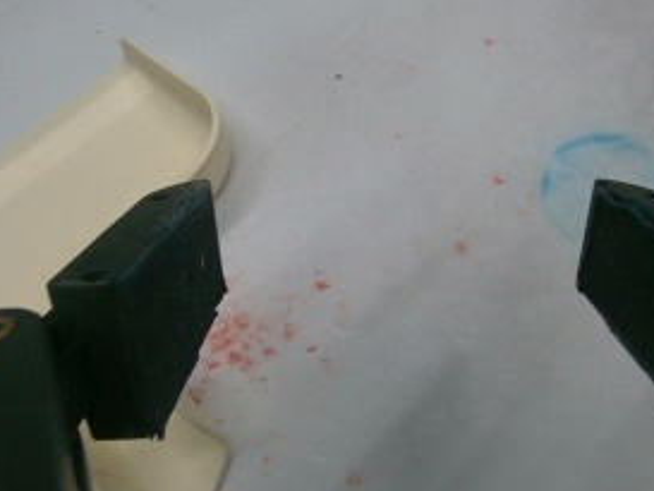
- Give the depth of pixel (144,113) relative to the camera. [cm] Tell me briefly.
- It's 22.6 centimetres away.
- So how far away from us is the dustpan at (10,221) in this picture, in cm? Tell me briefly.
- 20.8 centimetres, roughly.
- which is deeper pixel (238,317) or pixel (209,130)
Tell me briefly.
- Pixel (209,130), by depth.
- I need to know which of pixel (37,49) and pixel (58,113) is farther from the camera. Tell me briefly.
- Pixel (37,49), it's more distant.
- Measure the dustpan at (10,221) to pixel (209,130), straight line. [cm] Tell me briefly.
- 8.4 centimetres or so.
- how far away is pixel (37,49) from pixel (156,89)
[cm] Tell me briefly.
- I'd say 9.4 centimetres.
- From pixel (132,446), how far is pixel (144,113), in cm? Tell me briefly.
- Close to 13.8 centimetres.
